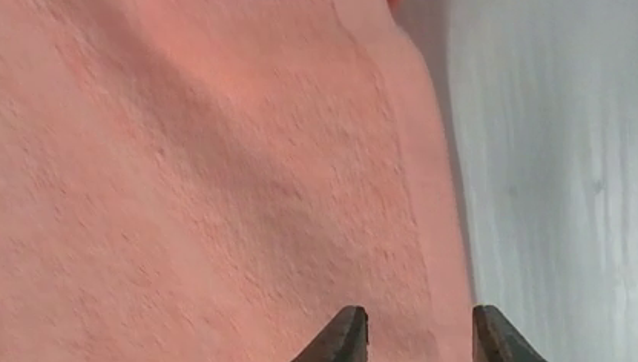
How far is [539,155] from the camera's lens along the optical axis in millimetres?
196

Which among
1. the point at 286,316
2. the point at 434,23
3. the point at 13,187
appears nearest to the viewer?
the point at 434,23

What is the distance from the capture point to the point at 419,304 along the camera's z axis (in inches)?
8.60

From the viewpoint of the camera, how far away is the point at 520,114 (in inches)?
7.72

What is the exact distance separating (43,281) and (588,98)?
20.5cm

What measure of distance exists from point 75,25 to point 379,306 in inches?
5.34

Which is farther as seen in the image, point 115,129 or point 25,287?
point 25,287

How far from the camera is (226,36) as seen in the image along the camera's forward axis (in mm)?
221

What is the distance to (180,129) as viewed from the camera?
0.232 metres

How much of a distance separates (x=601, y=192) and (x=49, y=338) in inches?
8.29

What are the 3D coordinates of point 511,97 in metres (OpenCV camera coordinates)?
(0.058, -0.025, 0.196)

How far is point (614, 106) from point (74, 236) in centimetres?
19.1

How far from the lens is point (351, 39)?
0.682 ft

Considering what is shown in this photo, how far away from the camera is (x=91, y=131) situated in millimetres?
243

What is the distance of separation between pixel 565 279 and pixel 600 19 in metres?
0.080

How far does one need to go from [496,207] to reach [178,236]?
0.111 m

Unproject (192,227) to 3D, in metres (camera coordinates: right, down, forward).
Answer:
(-0.043, 0.017, 0.239)

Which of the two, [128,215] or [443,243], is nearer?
[443,243]

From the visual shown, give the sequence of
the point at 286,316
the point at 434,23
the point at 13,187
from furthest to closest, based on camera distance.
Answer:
the point at 13,187
the point at 286,316
the point at 434,23

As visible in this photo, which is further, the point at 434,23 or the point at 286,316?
the point at 286,316

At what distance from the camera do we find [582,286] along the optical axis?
0.656 feet

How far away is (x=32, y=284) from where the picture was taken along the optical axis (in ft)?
0.868

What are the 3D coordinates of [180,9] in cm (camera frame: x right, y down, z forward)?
(-4.2, -5.3, 22.4)
